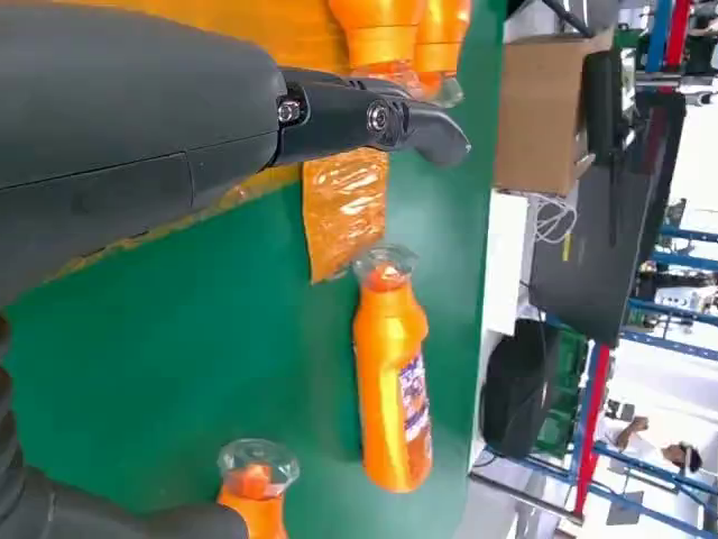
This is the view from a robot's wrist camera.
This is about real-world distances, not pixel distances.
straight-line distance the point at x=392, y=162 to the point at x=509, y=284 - 452 mm.
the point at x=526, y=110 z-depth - 706 mm.
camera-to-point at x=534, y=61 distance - 676 mm.
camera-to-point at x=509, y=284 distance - 884 mm.
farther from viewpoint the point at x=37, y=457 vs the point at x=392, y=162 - The point at x=392, y=162.
